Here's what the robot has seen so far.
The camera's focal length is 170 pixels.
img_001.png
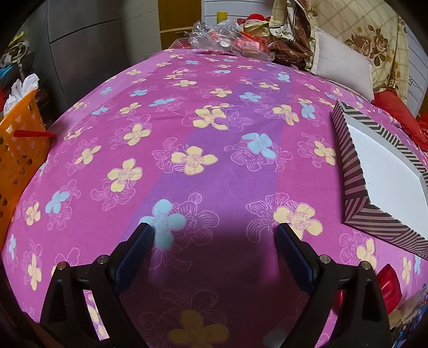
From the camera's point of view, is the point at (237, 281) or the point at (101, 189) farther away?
the point at (101, 189)
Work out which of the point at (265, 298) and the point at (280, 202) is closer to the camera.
the point at (265, 298)
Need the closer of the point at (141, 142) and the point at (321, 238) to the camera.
the point at (321, 238)
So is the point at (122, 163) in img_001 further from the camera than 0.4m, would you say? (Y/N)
N
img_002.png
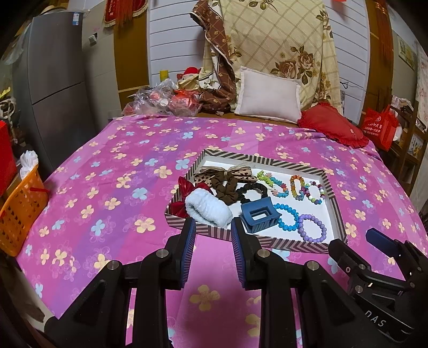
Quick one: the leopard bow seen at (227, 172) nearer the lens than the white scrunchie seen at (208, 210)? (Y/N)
N
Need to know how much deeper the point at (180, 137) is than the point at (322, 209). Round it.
0.27m
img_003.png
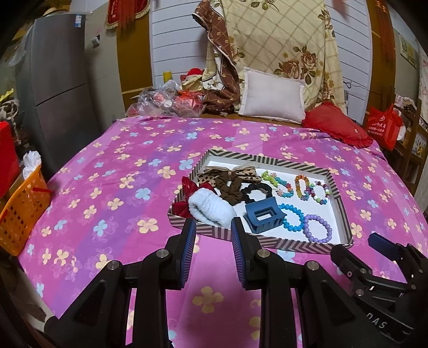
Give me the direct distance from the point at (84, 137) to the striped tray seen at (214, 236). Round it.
1.38m
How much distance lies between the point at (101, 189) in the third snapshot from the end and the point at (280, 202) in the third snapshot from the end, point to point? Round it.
0.17m
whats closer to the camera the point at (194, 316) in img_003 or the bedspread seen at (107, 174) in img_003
the point at (194, 316) in img_003
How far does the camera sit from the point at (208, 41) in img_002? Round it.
0.75m
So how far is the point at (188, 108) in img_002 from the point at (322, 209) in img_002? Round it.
0.80m
